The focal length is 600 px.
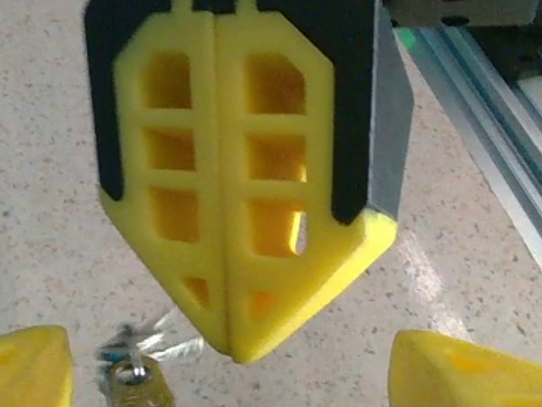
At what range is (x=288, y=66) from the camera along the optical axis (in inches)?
3.71

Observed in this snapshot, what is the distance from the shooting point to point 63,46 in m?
0.409

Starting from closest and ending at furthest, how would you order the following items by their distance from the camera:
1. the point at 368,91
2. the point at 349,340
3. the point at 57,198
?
the point at 368,91
the point at 349,340
the point at 57,198

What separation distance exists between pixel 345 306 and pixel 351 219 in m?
0.248

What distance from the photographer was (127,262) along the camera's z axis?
1.099 feet

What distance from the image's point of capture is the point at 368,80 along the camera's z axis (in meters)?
0.088

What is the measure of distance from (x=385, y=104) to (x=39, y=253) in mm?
283

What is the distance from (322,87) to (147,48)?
0.031 metres

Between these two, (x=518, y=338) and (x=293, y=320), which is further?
(x=518, y=338)

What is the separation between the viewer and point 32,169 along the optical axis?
1.175 ft

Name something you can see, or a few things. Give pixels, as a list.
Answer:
- key (138, 395)

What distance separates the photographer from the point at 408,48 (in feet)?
1.472

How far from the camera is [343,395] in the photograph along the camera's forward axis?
31.2cm

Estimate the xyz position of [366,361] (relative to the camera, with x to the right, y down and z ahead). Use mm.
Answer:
(49, 81, 322)

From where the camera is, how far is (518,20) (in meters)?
0.134

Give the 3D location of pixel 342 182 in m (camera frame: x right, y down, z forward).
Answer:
(0.011, -0.003, 0.093)

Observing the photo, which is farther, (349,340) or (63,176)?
(63,176)
